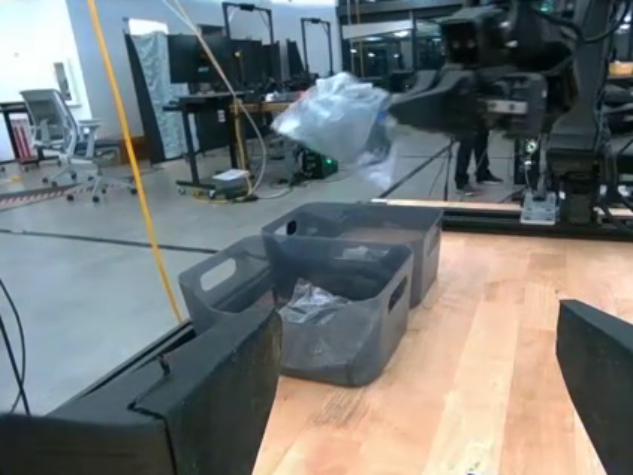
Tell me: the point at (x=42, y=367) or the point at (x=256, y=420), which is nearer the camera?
point at (x=256, y=420)
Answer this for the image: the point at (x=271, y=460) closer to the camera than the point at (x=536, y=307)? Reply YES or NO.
YES
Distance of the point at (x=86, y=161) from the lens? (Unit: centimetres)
465.9
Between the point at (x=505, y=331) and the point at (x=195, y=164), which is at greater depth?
point at (x=195, y=164)
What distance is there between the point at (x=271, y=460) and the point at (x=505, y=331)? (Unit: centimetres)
25.6
